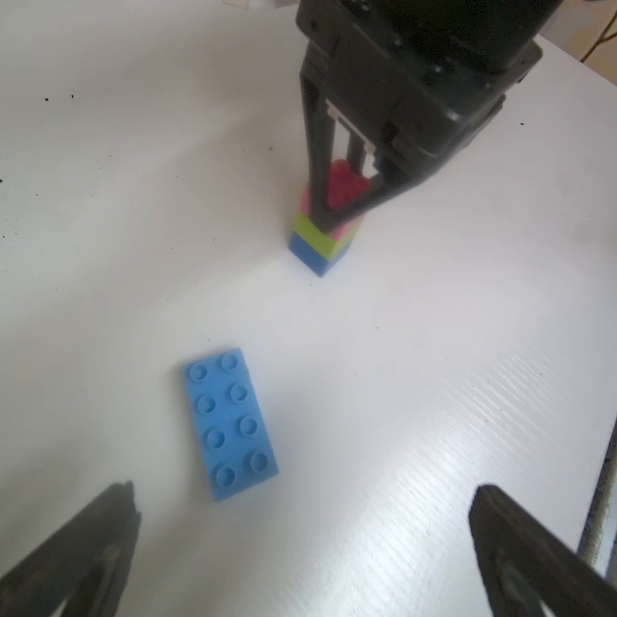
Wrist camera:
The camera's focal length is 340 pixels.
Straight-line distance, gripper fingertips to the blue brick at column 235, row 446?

0.079 meters

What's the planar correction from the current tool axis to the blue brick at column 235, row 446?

left by 0.033 meters and down by 0.043 meters

